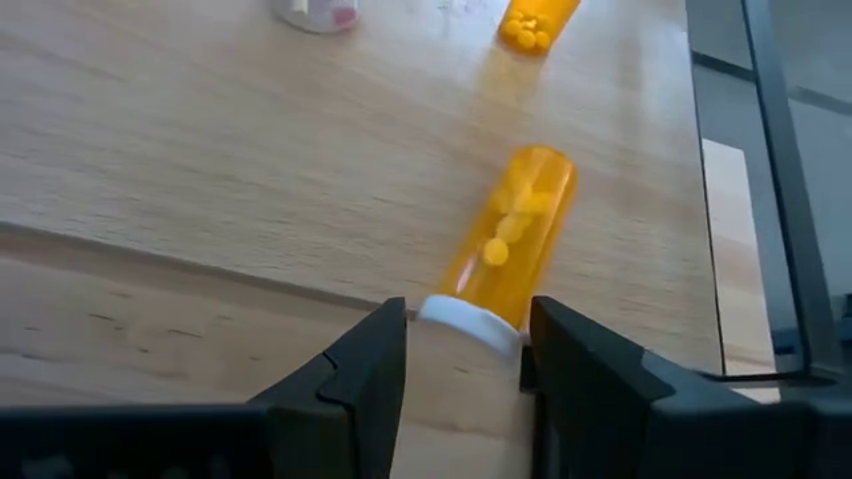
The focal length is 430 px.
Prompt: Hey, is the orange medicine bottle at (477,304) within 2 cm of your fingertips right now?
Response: Yes.

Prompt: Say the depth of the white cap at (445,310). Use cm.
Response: 11.6

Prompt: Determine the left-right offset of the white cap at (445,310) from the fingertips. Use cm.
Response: left 0.8

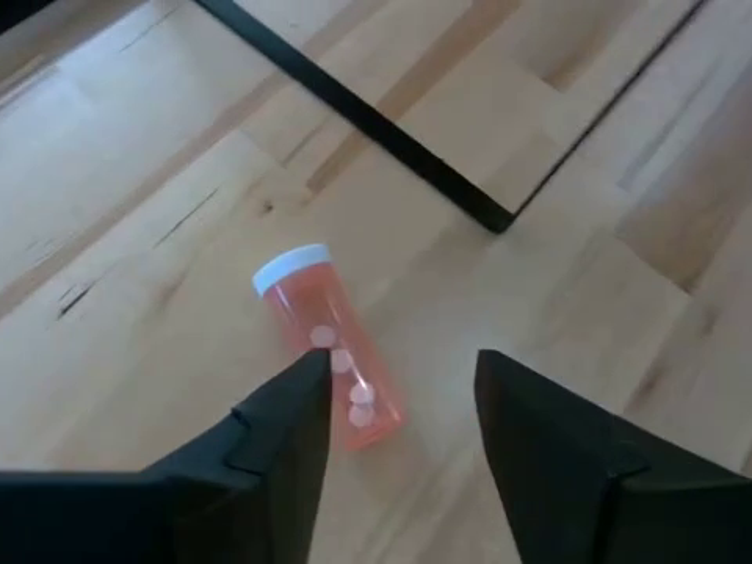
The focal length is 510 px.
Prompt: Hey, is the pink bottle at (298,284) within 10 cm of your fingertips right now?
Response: Yes.

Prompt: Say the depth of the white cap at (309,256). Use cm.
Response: 17.4

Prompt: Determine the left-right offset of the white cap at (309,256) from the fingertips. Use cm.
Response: left 3.0

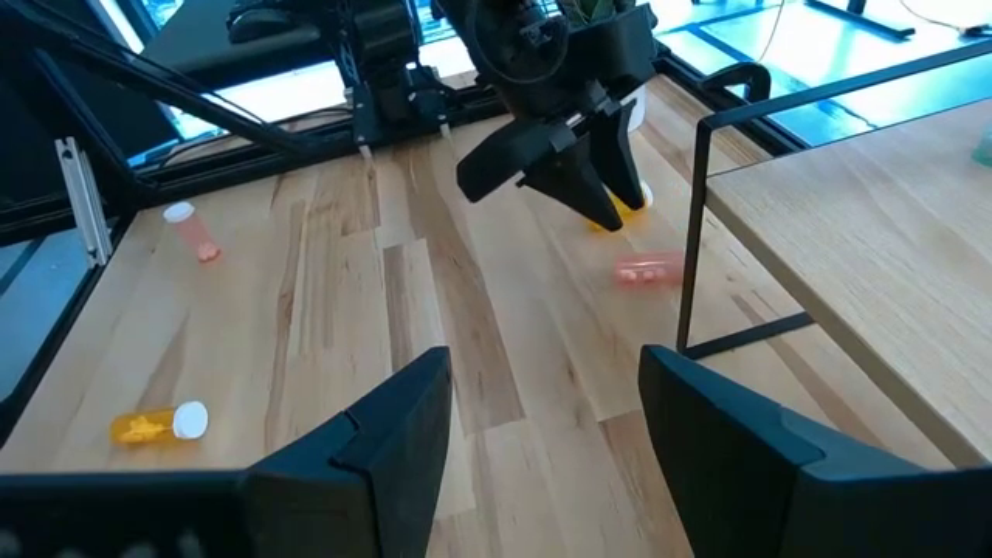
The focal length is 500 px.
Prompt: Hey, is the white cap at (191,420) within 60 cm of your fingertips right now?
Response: Yes.

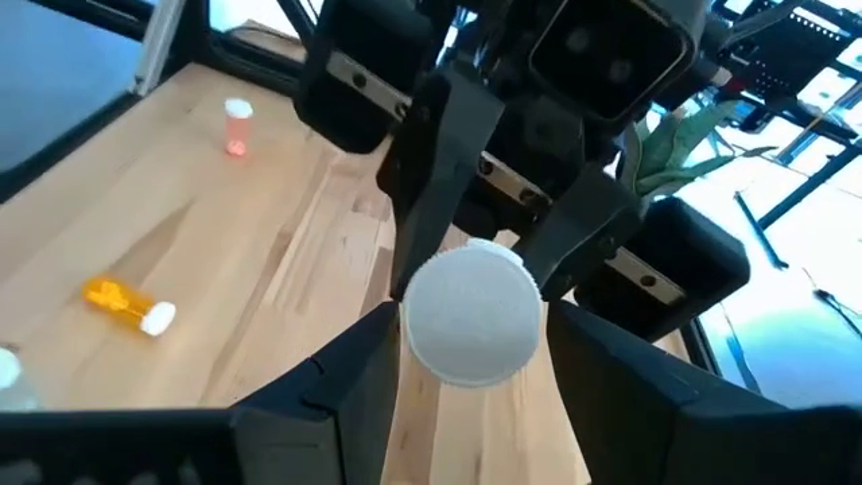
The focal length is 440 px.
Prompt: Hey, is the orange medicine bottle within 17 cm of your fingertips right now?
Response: No.

